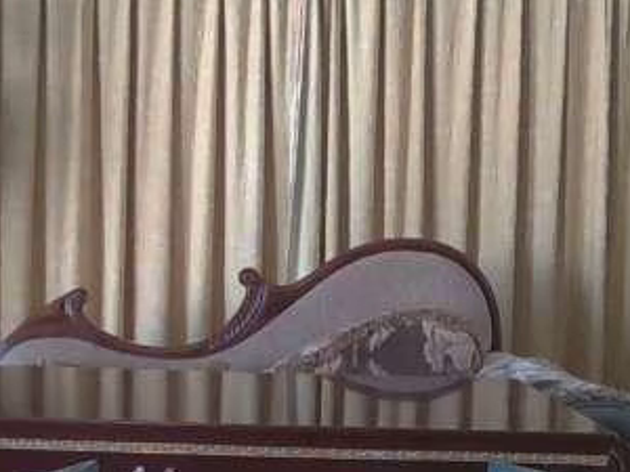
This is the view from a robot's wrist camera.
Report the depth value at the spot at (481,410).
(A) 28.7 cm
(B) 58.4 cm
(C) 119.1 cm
C
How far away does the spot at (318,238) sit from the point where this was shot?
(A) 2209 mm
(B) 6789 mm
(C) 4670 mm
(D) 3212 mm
D
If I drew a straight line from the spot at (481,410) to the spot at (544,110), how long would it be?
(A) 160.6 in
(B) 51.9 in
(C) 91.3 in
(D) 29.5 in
C
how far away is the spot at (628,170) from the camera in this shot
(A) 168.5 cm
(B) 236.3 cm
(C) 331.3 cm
C
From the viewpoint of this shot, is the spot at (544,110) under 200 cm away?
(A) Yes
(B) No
B
